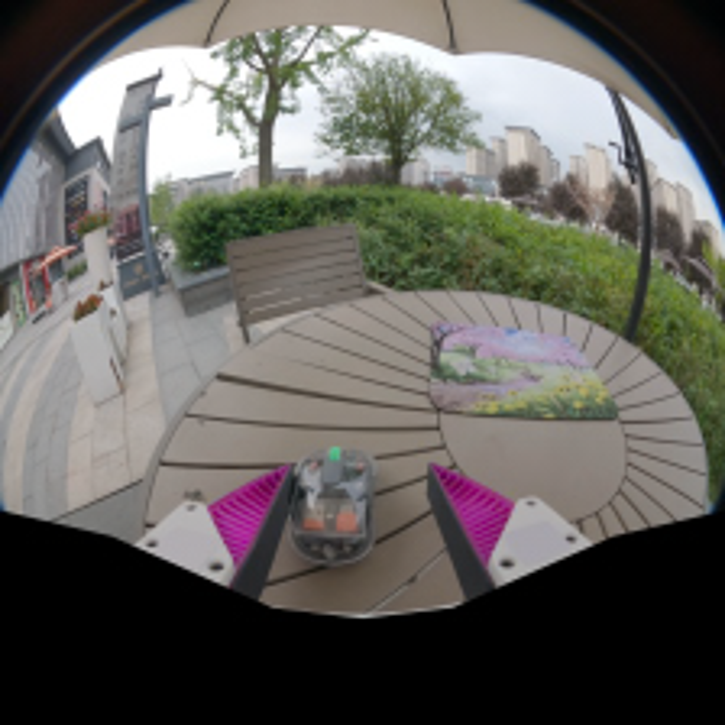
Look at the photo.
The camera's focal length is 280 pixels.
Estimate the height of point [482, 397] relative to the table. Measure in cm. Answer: 0.0 cm
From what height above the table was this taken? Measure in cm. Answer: 20.0 cm
